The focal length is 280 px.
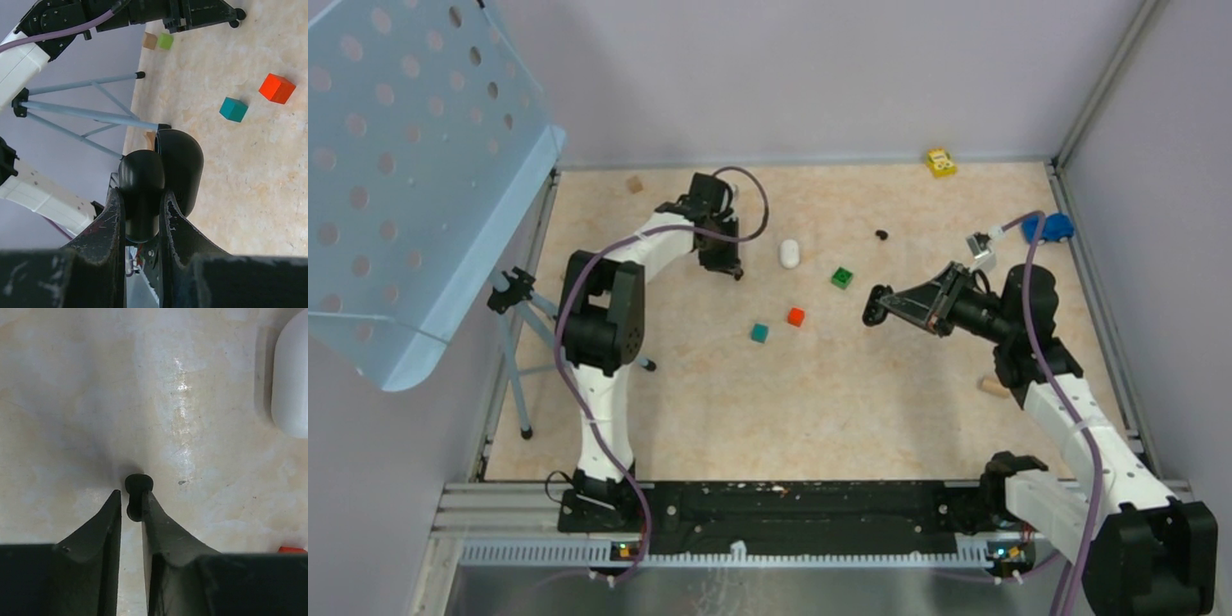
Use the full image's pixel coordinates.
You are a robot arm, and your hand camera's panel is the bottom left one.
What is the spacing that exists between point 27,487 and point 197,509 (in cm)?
10.6

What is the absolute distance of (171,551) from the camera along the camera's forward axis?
0.073 meters

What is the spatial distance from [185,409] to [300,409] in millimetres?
58

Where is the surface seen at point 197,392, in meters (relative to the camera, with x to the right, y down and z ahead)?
(0.023, -0.038, 0.151)

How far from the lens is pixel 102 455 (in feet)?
0.491

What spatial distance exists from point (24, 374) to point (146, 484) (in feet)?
0.272

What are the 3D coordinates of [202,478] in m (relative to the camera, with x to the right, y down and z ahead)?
(0.030, 0.010, 0.175)

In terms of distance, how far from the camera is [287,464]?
19.0 centimetres

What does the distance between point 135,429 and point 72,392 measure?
0.038 metres

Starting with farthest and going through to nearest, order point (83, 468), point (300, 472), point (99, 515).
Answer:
point (300, 472) → point (83, 468) → point (99, 515)

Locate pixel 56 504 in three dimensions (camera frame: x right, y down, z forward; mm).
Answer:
(-55, 24, 153)

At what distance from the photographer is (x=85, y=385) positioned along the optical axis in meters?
0.133

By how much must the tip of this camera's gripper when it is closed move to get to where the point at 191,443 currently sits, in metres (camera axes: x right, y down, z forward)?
(0.033, -0.030, 0.014)

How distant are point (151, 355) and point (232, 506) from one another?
113 millimetres

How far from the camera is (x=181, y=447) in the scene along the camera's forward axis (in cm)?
16.2

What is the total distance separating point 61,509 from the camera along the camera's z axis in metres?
0.155

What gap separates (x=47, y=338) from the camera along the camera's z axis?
120mm

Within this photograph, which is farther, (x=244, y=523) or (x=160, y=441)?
(x=244, y=523)

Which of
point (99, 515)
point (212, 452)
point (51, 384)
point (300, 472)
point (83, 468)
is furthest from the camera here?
point (300, 472)

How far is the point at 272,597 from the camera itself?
0.031m

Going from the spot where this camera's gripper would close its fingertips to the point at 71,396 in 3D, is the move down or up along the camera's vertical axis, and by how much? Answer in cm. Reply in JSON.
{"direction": "up", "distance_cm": 5.2}

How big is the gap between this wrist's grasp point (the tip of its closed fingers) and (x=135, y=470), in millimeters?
18

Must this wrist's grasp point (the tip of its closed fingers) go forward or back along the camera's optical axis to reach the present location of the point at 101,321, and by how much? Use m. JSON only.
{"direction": "back", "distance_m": 0.025}

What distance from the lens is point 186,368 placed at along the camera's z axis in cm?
14.4

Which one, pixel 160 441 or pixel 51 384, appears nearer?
pixel 51 384

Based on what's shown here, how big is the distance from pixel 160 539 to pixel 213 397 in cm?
9.7
